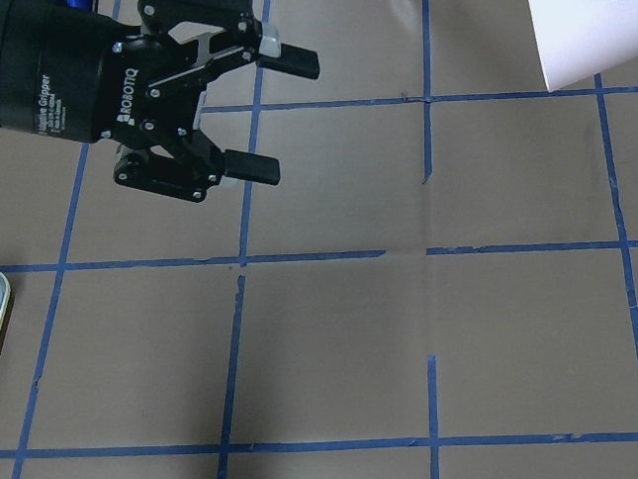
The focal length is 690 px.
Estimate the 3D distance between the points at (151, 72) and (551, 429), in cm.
57.9
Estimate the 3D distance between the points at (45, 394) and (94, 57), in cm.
60.1
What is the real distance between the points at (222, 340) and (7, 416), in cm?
26.7
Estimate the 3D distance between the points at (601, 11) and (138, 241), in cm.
68.1
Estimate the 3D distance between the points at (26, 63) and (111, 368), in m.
0.559
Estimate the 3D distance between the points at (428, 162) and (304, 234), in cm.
19.5
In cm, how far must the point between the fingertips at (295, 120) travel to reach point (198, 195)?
8.5
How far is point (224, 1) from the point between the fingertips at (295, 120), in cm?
8.8
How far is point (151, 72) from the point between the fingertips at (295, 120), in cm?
9.2
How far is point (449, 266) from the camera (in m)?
0.872
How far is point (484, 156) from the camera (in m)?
0.939
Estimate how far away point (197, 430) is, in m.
0.804
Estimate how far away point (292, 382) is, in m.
0.826
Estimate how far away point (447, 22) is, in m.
1.039
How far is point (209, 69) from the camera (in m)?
0.390
